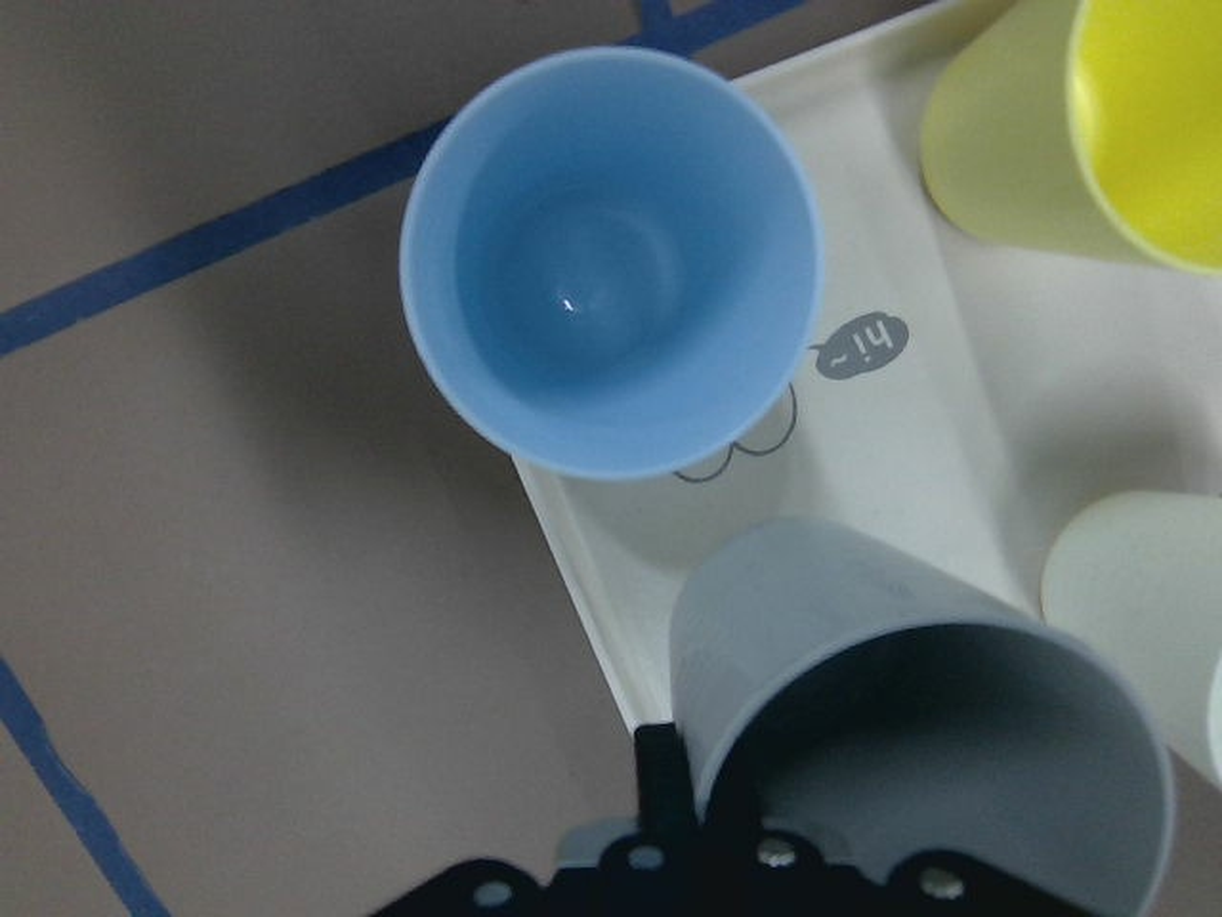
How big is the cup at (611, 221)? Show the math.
Actual span ≈ 7.2 cm
Opposite edges: (611, 48), (611, 478)
Span in the image = 478 - 48 = 430 px
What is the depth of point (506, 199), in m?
0.21
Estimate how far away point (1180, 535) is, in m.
0.22
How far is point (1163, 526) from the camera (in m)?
0.23
